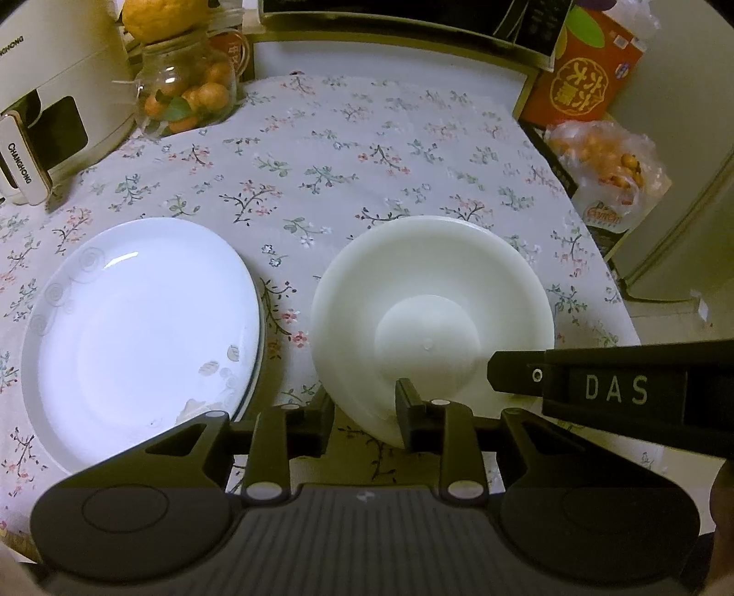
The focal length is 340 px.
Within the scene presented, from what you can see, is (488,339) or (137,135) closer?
(488,339)

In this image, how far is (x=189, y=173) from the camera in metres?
0.28

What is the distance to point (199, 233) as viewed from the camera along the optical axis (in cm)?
19.4

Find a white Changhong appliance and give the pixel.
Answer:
[51, 96]

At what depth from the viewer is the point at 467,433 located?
0.265ft

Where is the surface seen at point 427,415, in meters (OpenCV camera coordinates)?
(0.020, 0.033, 0.104)

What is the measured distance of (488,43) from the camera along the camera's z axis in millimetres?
410

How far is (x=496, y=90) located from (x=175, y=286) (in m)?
0.58

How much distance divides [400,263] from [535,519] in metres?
0.14

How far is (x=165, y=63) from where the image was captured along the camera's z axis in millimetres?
251

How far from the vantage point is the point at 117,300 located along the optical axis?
0.19 metres

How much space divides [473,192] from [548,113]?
536 mm

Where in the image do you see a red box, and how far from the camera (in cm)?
[587,69], 47.1 cm

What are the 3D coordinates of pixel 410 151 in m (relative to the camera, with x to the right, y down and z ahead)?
(0.051, -0.174, 0.341)

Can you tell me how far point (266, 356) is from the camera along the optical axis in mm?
207

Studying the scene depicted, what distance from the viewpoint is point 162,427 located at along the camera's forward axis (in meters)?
0.15

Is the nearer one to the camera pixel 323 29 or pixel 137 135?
pixel 137 135

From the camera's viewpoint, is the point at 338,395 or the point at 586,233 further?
the point at 586,233

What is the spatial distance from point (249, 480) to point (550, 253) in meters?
0.32
